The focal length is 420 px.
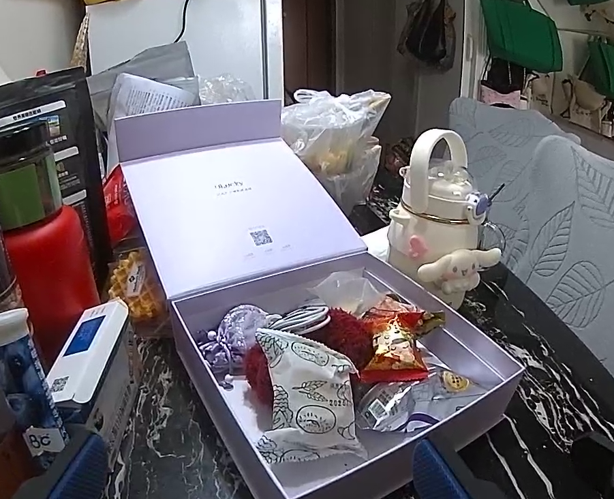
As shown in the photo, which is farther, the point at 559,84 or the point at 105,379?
the point at 559,84

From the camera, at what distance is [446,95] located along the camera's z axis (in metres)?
2.15

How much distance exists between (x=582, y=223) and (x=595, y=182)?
7.4 centimetres

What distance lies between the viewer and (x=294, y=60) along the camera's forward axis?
3.71 m

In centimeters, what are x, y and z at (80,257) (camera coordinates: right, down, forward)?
(-18.9, 0.1, 31.5)

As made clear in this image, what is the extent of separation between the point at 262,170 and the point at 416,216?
0.665 feet

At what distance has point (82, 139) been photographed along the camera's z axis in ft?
1.28

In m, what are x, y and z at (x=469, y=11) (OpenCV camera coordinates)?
(0.815, -1.191, 1.711)

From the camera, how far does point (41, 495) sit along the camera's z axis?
0.07 meters

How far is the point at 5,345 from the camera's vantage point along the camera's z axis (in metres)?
0.18

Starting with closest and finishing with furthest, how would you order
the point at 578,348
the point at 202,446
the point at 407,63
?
the point at 202,446
the point at 578,348
the point at 407,63

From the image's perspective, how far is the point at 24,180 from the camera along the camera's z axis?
0.839 feet

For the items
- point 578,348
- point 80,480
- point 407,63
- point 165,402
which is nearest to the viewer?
point 80,480

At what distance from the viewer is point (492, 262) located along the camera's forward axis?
0.40 meters

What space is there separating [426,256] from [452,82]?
2.02 metres

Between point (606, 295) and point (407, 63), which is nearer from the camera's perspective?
point (606, 295)

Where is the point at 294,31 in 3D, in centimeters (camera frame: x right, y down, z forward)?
(-5.7, -207.2, 358.5)

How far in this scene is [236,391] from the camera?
13.09 inches

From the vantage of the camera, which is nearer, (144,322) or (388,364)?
(388,364)

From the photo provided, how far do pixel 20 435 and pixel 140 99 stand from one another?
524mm

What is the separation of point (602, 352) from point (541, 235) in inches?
8.37

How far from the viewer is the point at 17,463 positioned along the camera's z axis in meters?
0.19

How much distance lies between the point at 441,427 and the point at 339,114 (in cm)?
45.6
